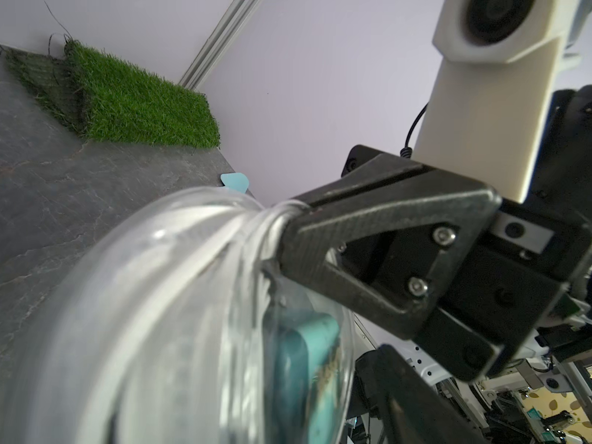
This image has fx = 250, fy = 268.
pixel (121, 49) depth (from camera):
19 inches
pixel (310, 56) to pixel (53, 246) dist:
25 inches
Euclidean pixel (121, 49)–pixel (381, 45):
23 inches
